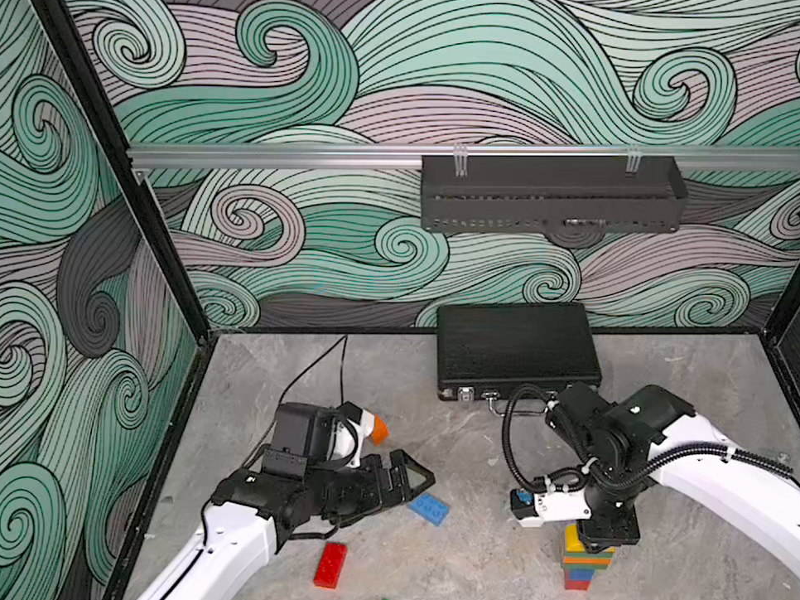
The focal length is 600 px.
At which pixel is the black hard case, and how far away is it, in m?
(480, 350), 1.134 m
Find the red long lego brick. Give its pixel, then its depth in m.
(334, 555), 0.909 m
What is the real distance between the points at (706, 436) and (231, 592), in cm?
44.5
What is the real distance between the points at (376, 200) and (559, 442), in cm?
60.2
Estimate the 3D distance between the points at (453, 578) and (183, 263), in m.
0.777
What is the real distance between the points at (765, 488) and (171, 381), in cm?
105.2
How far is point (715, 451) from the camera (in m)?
0.537
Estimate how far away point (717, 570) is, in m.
0.914
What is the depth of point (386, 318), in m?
1.257
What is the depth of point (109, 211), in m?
0.970
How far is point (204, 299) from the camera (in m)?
1.217
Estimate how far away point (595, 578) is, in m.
0.900
